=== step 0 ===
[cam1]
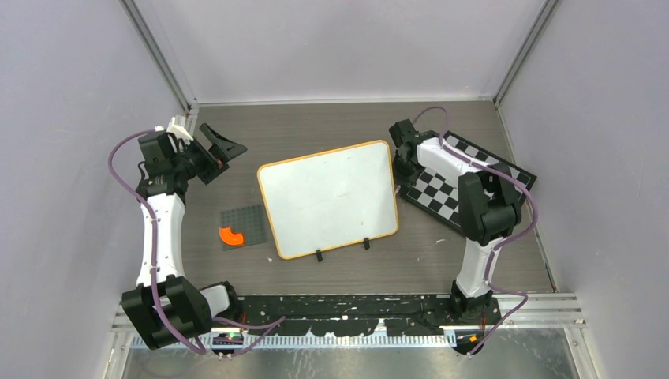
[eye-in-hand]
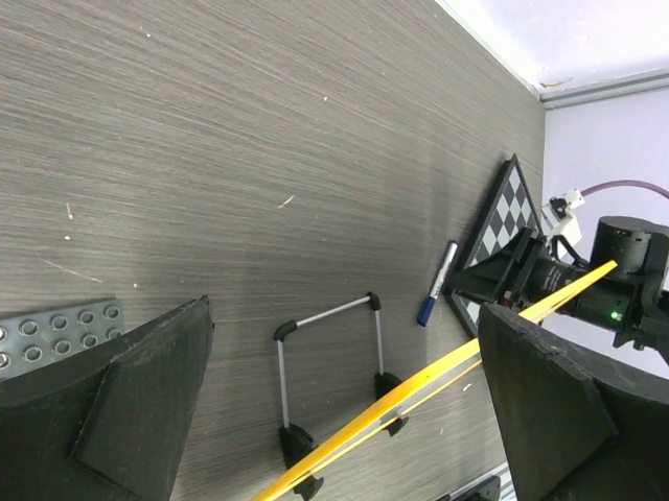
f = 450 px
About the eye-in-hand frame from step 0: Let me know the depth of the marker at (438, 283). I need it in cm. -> Looks like 62.0 centimetres.
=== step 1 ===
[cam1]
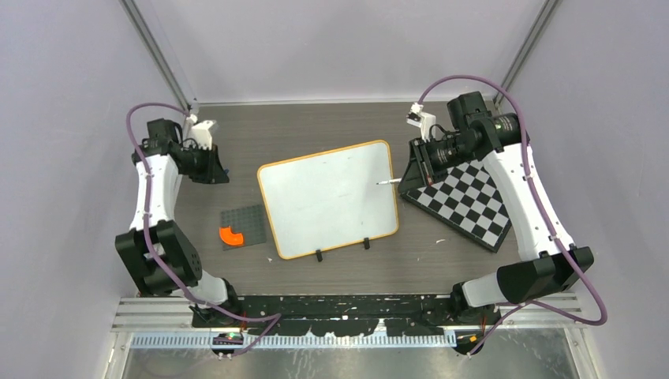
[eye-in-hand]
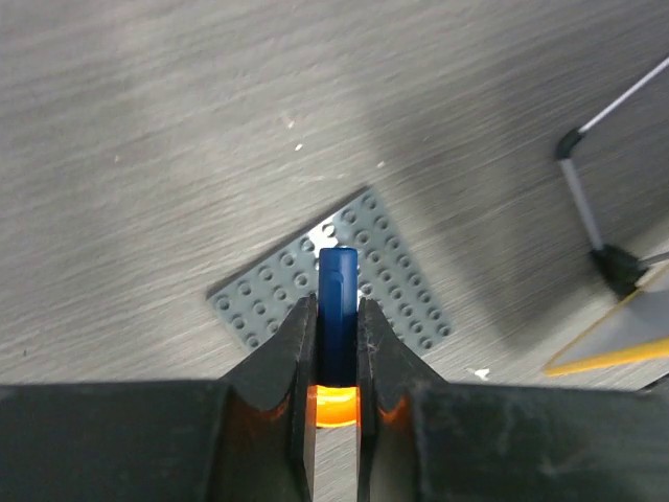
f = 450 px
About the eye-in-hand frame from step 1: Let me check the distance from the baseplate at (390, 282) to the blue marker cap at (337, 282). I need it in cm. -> Roughly 19.3 centimetres.
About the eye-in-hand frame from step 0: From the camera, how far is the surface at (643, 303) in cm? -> Close to 44.1 centimetres.
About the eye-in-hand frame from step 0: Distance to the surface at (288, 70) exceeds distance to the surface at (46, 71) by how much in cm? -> Just about 14.4 centimetres.
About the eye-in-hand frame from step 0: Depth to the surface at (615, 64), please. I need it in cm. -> The surface at (615, 64) sits about 80.2 centimetres away.
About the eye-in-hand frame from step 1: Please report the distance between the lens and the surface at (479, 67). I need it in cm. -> I'd estimate 30.2 centimetres.
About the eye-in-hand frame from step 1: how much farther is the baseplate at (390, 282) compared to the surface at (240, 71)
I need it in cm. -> I'd say 4.9 centimetres.
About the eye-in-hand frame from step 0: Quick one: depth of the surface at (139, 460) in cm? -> About 9.9 centimetres.
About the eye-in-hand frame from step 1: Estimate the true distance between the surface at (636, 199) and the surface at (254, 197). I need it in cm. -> approx 30.6 centimetres
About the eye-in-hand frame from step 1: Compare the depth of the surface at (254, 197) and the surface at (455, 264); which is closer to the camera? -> Closer: the surface at (254, 197)
